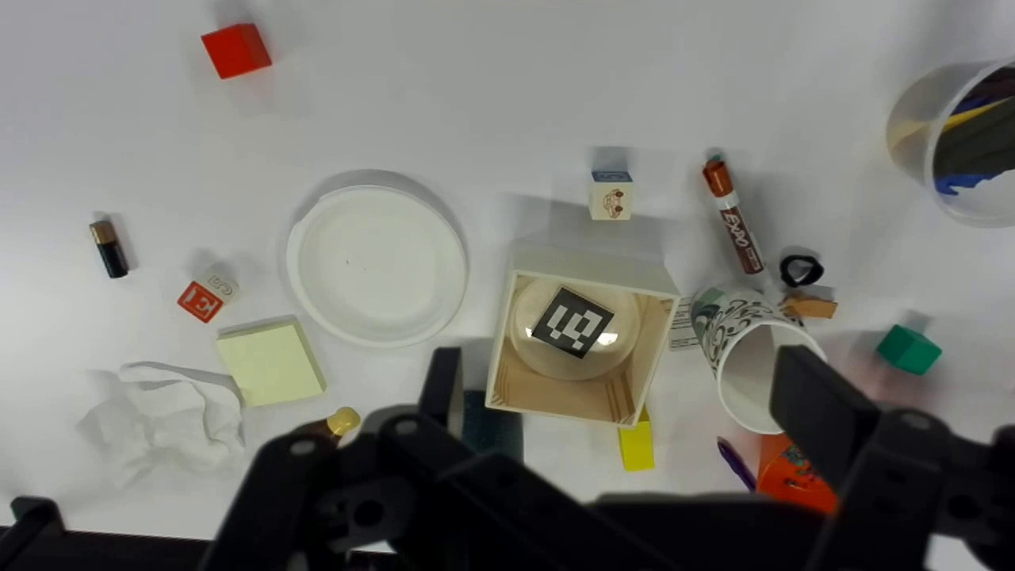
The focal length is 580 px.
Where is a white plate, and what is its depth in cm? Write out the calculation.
Location: (377, 266)
Endpoints: (286, 266), (466, 266)
Apparent size = 466 − 286 = 180 px
Physical size ≈ 15.4 cm
Distance from the camera = focal length × physical size ÷ apparent size = 580 × 15.4 ÷ 180 = 49.6 cm
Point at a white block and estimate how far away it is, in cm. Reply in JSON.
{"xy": [610, 199], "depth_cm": 44.6}
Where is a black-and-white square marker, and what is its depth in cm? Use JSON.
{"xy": [573, 322], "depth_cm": 52.4}
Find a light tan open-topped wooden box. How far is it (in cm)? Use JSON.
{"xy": [595, 266], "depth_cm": 47.0}
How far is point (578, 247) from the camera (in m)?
0.495
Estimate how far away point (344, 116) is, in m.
0.452
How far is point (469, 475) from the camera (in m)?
0.093
